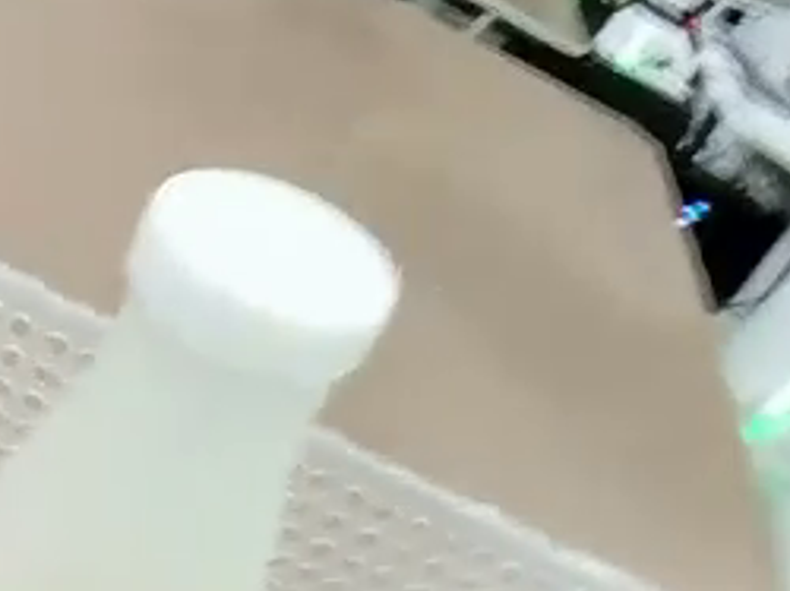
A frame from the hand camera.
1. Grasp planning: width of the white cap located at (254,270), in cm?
about 5.0 cm
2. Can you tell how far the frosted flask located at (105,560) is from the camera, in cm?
about 23.5 cm
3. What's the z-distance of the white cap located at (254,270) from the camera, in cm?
about 20.9 cm
